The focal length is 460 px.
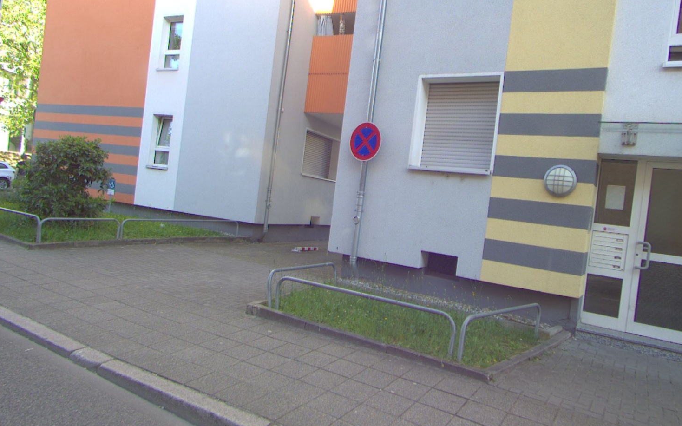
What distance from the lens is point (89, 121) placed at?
15304 millimetres

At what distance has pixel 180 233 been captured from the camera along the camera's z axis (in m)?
11.0

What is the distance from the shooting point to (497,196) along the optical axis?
6128mm

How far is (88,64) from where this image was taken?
15390 mm

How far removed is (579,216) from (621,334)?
1.51 metres

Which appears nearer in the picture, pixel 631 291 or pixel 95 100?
pixel 631 291

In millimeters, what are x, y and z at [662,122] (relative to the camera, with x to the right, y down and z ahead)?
(3777, -1021, 5167)

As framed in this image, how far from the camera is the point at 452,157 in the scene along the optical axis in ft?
22.4

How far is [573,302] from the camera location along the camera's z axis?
224 inches

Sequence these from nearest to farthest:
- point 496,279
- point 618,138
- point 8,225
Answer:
point 618,138
point 496,279
point 8,225

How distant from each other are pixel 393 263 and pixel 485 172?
1.88 meters

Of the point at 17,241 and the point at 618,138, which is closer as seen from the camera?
the point at 618,138

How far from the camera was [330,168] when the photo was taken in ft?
51.2

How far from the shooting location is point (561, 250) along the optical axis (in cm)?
566

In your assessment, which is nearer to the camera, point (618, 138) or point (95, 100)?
point (618, 138)

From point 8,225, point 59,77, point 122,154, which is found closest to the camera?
point 8,225

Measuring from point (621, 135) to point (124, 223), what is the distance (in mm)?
10274

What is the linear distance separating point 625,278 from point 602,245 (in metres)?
0.46

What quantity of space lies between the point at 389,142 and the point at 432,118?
76 cm

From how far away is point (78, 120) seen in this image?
1558 cm

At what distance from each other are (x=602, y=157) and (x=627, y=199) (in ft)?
1.98

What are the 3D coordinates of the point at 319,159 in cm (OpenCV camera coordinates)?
(-66, -166, 1500)

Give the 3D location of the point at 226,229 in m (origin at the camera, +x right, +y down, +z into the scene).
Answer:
(-3.07, 0.42, 12.62)
